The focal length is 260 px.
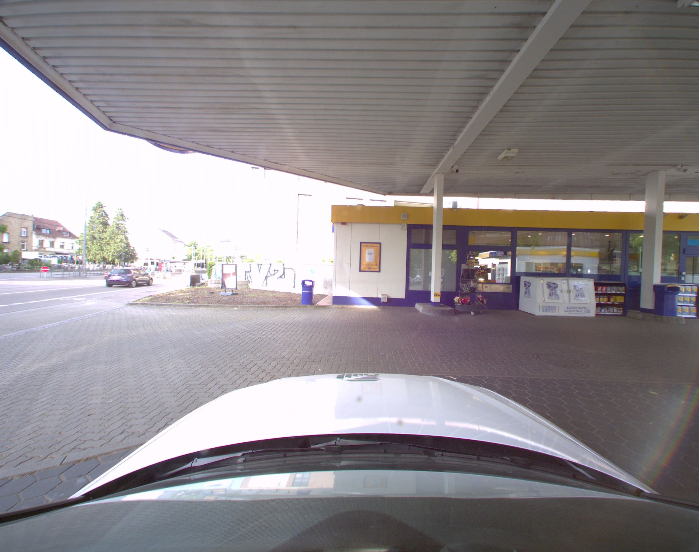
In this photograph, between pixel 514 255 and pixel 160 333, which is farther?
pixel 514 255

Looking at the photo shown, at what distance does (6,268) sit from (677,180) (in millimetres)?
62743

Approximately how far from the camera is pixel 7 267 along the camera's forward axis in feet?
110

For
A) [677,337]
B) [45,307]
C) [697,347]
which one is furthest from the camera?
[45,307]

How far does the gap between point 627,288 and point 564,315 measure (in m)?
3.11

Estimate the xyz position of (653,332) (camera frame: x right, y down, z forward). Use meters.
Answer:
(7.38, 1.42, 6.45)

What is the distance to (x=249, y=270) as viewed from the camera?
18.8 m

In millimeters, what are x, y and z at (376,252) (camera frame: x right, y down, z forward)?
(778, -764, 9323)

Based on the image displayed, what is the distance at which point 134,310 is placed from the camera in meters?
10.1

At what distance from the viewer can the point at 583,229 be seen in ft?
29.9

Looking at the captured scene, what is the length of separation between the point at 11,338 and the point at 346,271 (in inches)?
336

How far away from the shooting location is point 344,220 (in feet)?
30.5

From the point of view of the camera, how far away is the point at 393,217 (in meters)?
9.24

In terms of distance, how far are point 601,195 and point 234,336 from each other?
46.7 feet

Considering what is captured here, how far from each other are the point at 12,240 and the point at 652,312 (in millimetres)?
99126

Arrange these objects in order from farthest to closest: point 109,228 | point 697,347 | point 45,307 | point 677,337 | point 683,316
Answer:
point 109,228 → point 45,307 → point 683,316 → point 677,337 → point 697,347

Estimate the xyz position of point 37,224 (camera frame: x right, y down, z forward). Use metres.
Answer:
(-79.16, -12.39, 65.38)

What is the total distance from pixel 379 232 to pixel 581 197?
8.51 meters

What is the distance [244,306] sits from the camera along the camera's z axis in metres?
9.60

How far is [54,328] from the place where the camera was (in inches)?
281

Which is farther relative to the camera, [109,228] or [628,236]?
[109,228]

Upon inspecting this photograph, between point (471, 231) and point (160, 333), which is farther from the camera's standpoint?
point (471, 231)

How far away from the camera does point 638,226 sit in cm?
895
